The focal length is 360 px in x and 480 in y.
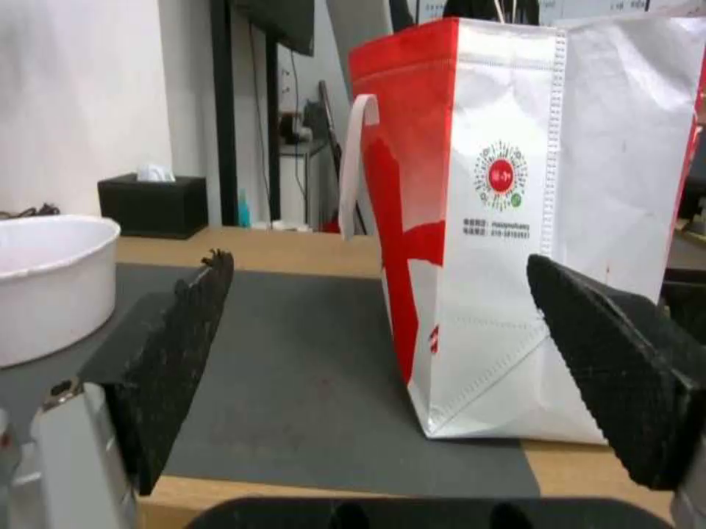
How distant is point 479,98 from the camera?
0.305 metres

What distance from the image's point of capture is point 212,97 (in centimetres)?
112.1

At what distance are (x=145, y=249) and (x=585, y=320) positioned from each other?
2.786ft

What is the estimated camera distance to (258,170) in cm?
146.7

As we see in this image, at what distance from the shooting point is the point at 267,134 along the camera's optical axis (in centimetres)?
152.3

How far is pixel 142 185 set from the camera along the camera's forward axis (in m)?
0.809

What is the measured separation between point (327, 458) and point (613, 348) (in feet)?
0.953

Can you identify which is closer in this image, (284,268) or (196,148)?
(284,268)

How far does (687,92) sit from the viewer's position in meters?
0.286

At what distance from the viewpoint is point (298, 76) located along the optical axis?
282.7 centimetres

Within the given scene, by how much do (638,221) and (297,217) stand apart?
187.5 centimetres

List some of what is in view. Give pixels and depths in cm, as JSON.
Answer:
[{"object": "takeout bag", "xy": [529, 221], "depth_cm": 31.1}, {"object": "white round bowl", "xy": [45, 286], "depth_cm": 40.7}]

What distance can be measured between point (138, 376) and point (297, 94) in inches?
114.65

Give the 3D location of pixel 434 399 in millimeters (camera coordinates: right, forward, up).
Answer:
(79, 347, -103)

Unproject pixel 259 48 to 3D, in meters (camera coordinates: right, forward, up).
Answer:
(-0.350, 1.334, 0.588)

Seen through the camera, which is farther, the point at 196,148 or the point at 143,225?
the point at 196,148

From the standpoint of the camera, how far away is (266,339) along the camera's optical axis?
0.492 meters

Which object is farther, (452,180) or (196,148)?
(196,148)
